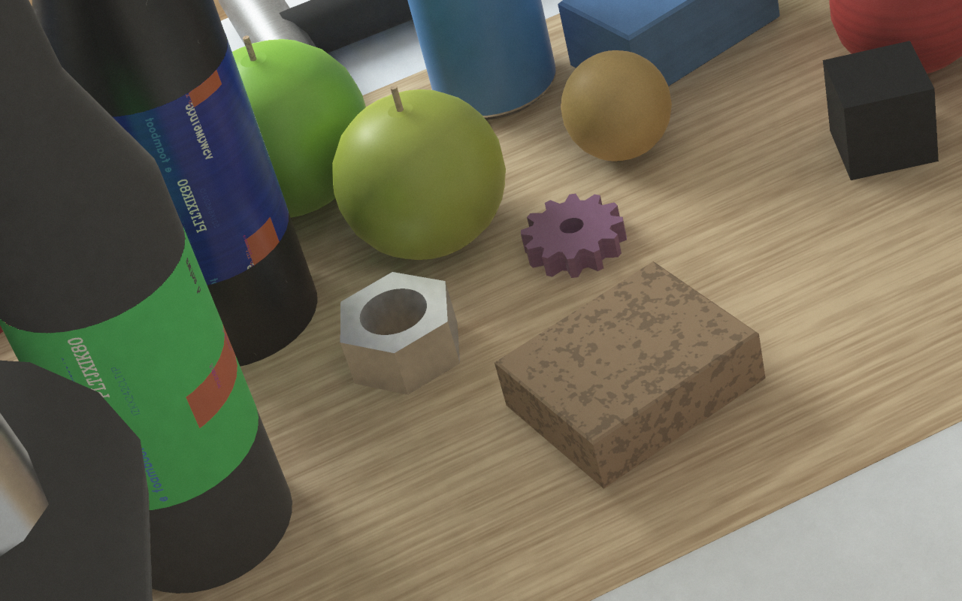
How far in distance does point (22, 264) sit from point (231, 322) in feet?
0.524

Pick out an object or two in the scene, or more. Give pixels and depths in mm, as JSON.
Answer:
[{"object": "nut", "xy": [407, 348], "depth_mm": 615}, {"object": "box", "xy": [630, 372], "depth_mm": 578}]

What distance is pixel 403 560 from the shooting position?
56.7 cm

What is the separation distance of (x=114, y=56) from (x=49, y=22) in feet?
0.080

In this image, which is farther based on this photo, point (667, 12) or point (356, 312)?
point (667, 12)

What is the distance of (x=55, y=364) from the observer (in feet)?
1.682

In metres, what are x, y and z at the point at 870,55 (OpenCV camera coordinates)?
(0.145, -0.091, 0.663)

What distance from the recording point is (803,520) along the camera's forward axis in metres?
0.546

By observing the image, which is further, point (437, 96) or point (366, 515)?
point (437, 96)

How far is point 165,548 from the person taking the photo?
0.562 metres

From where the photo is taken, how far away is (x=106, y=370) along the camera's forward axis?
1.683 ft

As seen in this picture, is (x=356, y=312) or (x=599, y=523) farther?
(x=356, y=312)

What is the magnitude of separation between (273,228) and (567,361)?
12.2 cm

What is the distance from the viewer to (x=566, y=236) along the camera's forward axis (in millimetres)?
659

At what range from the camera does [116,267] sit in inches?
19.51

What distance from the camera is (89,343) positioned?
50.6 cm

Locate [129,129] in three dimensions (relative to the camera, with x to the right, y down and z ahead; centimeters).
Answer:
(-11.6, -5.6, 58.7)

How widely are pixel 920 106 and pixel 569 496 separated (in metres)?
0.200
